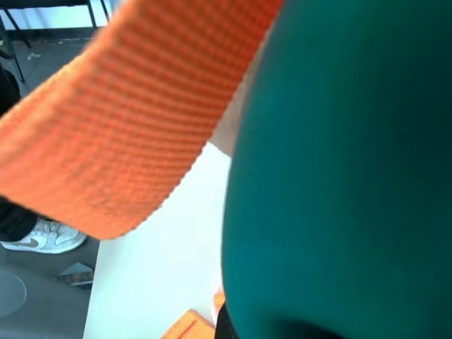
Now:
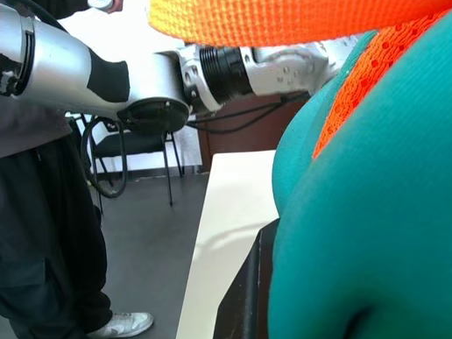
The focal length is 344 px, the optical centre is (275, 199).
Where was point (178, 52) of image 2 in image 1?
out of view
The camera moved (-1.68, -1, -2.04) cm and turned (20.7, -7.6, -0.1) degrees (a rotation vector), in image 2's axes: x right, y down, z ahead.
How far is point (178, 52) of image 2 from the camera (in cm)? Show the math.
Match in image 1: out of view, so can't triangulate
Depth by eye ≈ 31.6 cm
